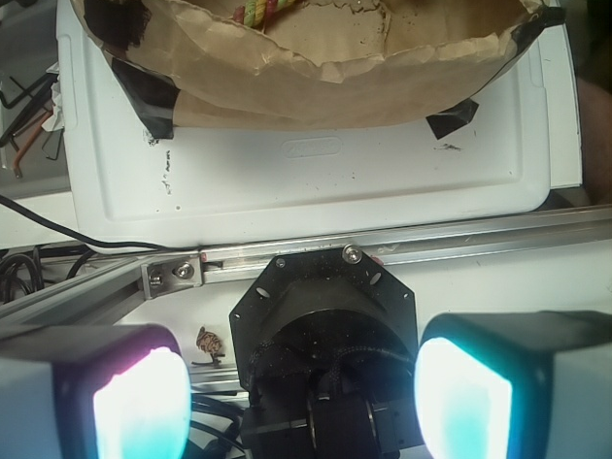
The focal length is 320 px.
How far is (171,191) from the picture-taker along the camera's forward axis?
26.1 centimetres

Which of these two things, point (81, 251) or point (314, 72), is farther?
point (81, 251)

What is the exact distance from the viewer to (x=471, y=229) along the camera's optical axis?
28.6 cm

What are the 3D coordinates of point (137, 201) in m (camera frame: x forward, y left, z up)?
(0.258, 0.140, 0.024)

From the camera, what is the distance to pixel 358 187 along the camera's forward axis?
27.8cm

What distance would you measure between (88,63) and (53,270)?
0.19 m

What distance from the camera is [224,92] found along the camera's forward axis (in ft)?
0.51

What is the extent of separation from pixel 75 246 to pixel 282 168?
0.20 m

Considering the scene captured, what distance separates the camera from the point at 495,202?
11.26 inches

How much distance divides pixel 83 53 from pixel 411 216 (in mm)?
313

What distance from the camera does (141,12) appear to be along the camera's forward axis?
126mm

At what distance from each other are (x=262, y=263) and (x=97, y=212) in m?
0.14

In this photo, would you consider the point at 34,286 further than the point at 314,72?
Yes

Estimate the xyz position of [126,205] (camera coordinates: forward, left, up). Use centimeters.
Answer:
(25.8, 14.9, 2.0)

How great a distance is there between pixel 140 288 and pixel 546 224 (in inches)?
13.92

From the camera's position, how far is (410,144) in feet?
0.92

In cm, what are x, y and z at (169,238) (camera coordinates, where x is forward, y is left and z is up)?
(26.1, 11.3, -0.7)

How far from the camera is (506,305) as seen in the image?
11.76 inches

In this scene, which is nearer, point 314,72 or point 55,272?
point 314,72

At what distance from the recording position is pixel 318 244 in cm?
27.3

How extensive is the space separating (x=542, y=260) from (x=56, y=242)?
45.3 centimetres
